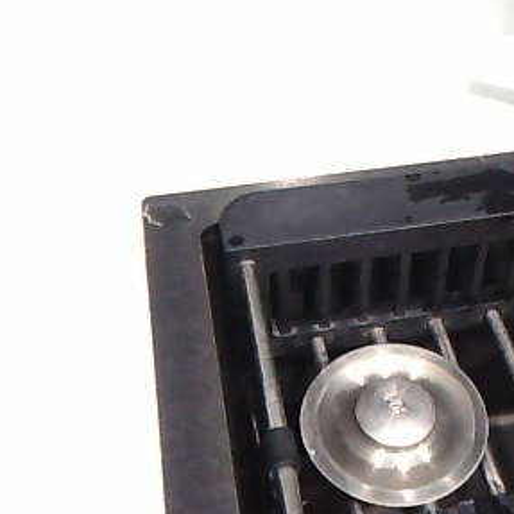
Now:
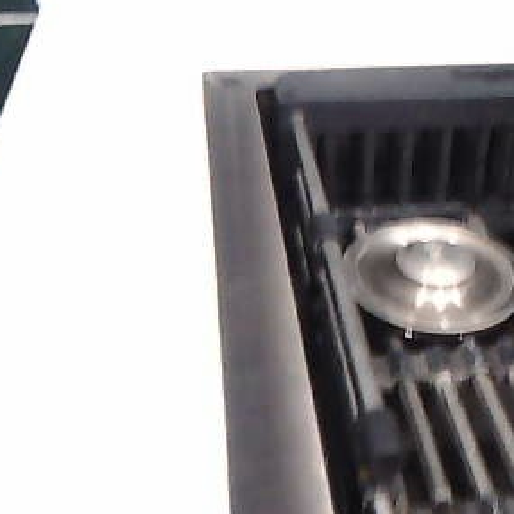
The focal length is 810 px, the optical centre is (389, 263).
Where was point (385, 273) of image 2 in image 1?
[345, 424]
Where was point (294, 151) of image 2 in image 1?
[243, 303]
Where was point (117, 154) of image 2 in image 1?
[56, 356]
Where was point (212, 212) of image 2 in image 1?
[160, 450]
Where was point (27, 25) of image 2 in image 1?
out of view
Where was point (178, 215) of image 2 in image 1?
[124, 457]
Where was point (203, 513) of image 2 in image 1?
out of view
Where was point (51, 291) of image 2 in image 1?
out of view
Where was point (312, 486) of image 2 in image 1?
out of view
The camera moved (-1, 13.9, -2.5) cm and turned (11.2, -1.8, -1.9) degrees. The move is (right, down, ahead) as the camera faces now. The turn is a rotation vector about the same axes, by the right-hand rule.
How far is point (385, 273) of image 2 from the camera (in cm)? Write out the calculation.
Match in image 1: (345, 424)
Lens distortion: small
With the camera's turn undone = (345, 424) rotated by (-11.2, 1.8, 1.9) degrees = (360, 596)
Disparity in y = 596 - 273 = 323 px
Pixels from centre = 596 - 263 = 333 px
Depth = (focal length × move down - pixels from centre × move ahead) / disparity = (810 × 13.9 - 333 × (-2.5)) / 323 = (11259 - (-832.5)) / 323 = 12091.5 / 323 = 37.4 cm
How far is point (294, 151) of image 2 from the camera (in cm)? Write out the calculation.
Match in image 1: (243, 303)
Lens distortion: small
With the camera's turn undone = (243, 303) rotated by (-11.2, 1.8, 1.9) degrees = (261, 460)
Disparity in y = 460 - 151 = 309 px
Pixels from centre = 460 - 263 = 197 px
Depth = (focal length × move down - pixels from centre × move ahead) / disparity = (810 × 13.9 - 197 × (-2.5)) / 309 = (11259 - (-492.5)) / 309 = 11751.5 / 309 = 38.0 cm
